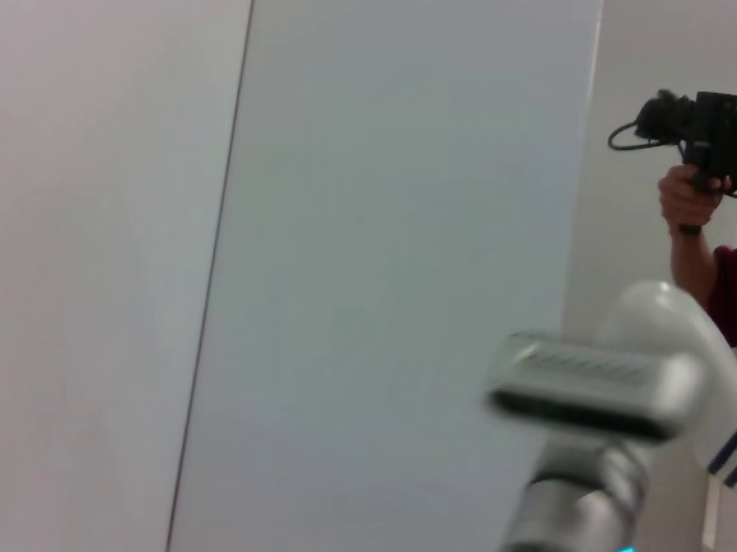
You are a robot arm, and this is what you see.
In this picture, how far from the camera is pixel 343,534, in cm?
Roughly 83.3 cm.

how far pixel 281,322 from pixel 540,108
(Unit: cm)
Roughly 37.4 cm.

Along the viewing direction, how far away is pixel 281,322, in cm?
Roughly 87.6 cm.

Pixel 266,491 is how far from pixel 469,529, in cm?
Roughly 22.2 cm.

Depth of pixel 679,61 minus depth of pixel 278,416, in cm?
Roughly 94.8 cm.

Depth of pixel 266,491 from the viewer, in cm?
Roughly 85.1 cm.

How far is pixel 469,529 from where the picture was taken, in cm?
Roughly 81.6 cm.

